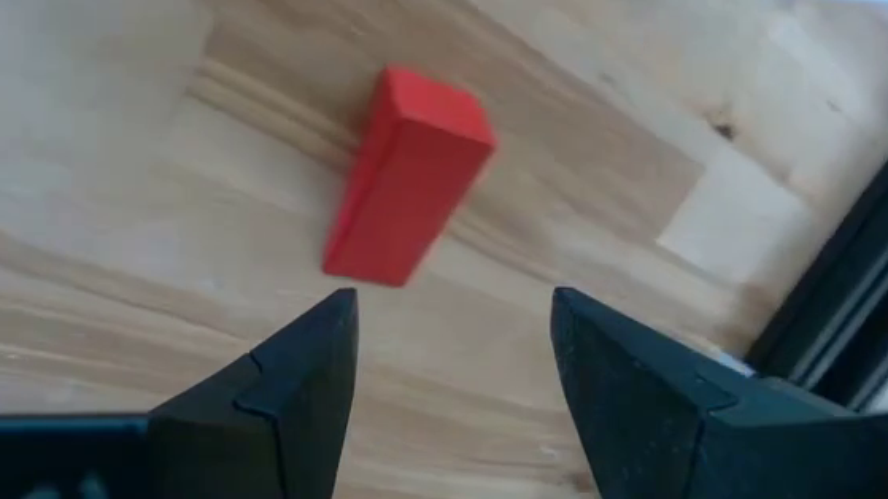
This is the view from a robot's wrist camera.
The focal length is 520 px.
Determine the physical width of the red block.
33 mm.

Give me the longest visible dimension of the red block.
65 mm.

